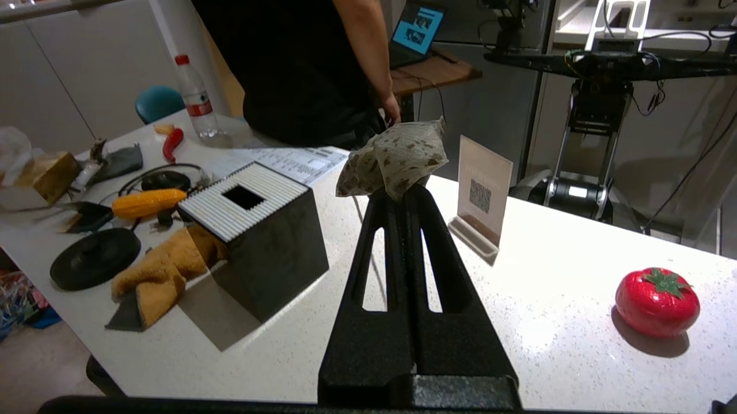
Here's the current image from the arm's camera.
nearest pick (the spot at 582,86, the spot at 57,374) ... the spot at 582,86
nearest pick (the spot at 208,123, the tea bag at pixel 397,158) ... the tea bag at pixel 397,158
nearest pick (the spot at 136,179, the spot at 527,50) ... the spot at 136,179
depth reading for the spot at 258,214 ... 455 millimetres
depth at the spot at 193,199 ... 501 millimetres
